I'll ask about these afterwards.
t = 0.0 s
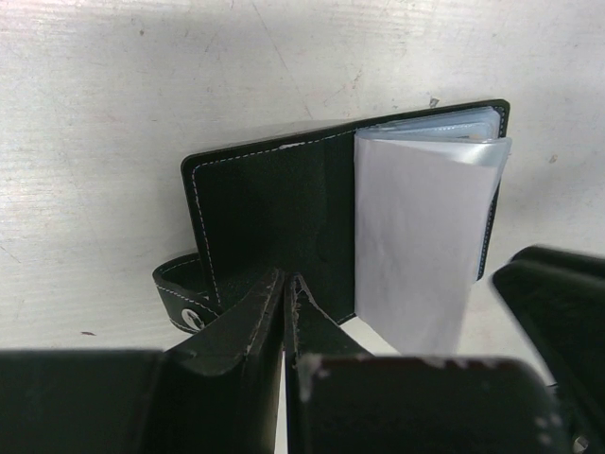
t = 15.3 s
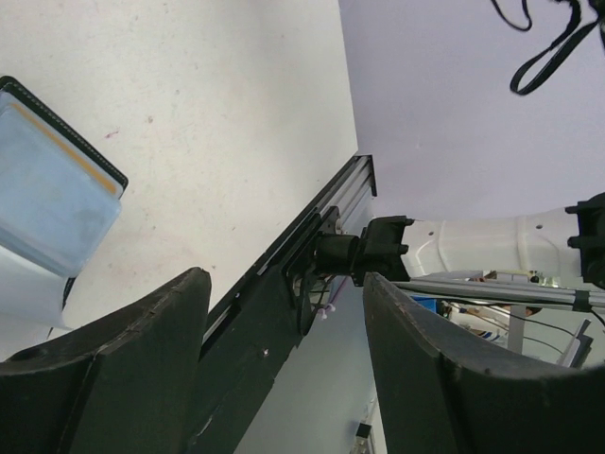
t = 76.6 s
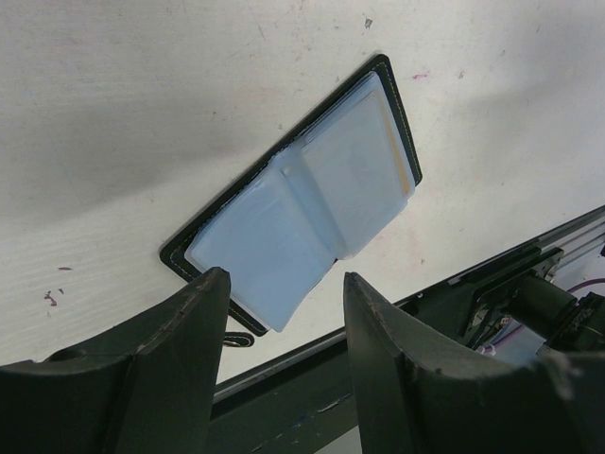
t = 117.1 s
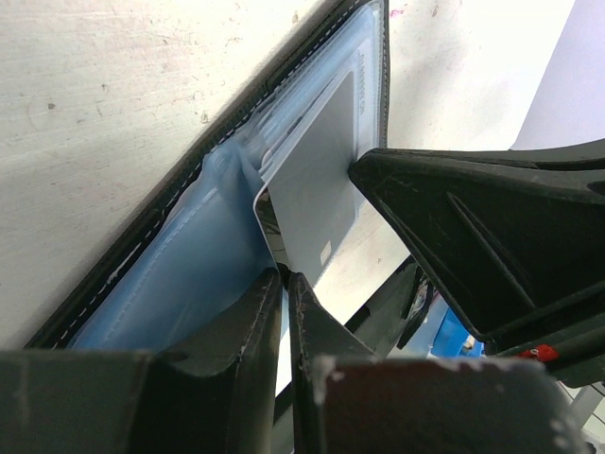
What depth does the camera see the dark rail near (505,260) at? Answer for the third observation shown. 48.0 cm
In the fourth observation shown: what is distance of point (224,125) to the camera 10.7 cm
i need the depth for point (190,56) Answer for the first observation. 14.8 cm
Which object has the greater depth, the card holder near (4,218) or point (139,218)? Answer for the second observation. point (139,218)
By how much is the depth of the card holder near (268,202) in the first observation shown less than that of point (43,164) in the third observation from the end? 7.8 cm
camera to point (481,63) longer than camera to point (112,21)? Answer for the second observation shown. yes
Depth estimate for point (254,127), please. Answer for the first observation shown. 16.6 cm
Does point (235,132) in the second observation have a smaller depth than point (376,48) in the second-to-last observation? no
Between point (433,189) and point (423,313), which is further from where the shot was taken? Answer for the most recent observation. point (423,313)
